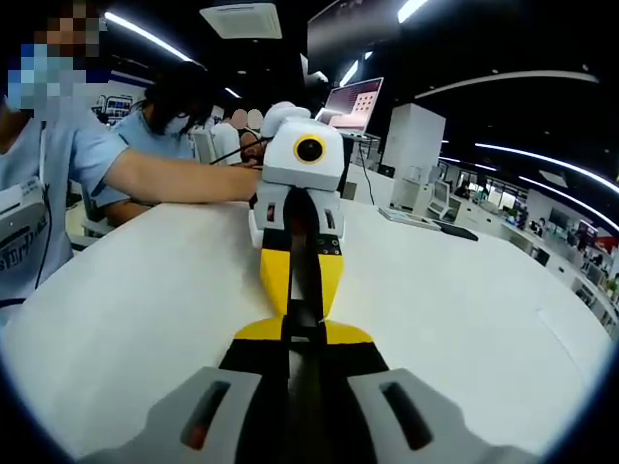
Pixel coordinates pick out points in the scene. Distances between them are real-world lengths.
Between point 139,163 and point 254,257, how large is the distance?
0.258 m

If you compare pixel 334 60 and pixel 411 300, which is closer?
pixel 411 300

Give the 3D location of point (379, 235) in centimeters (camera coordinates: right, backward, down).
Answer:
(11.1, -32.3, 0.6)

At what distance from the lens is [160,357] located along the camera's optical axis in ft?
0.250

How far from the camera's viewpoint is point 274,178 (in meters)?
0.201

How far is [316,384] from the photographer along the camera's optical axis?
0.291ft

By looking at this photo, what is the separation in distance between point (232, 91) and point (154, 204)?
5.890m

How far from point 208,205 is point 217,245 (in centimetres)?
13.3

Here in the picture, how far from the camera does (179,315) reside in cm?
10.9

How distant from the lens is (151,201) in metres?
0.266

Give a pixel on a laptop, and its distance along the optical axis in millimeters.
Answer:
(352, 103), 675 millimeters

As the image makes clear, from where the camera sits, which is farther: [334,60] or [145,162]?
[334,60]

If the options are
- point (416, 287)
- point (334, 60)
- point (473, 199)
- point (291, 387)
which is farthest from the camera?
point (473, 199)

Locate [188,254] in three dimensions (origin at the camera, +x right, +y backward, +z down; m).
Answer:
(-0.113, -0.173, 0.021)

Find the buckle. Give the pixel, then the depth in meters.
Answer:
(303,316), 0.125 meters

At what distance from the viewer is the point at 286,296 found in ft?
0.440

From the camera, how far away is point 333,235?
183mm

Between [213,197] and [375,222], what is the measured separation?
29.0 centimetres

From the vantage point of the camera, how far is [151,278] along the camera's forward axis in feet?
0.421
